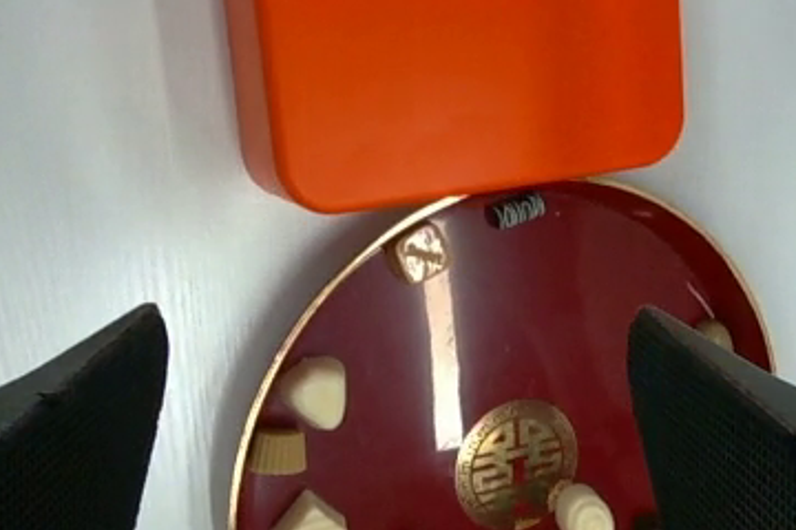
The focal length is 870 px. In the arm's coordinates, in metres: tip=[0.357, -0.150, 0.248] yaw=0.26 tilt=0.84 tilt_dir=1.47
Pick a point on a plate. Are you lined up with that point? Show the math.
Plate: pixel (485, 363)
Spot straight below the gripper: (195, 213)
Gap right in the image: about 0.138 m
Gap up in the image: about -0.078 m
Image right, in the arm's axes = (cos(yaw), sin(yaw)) = (cos(0.26), sin(0.26)) = (0.966, 0.257)
Image up, in the arm's axes = (-sin(yaw), cos(yaw)) = (-0.257, 0.966)
Move = gap right * image right + gap up * image up = 0.138 * (0.966, 0.257) + (-0.078) * (-0.257, 0.966) = (0.153, -0.040) m
New position = tip + move = (0.357, -0.150) + (0.153, -0.040) = (0.510, -0.190) m
Distance to move = sqrt(0.153^2 + (-0.040)^2) = 0.158 m
Lined up (within 0.02 m)? 0.158 >= 0.02, so no
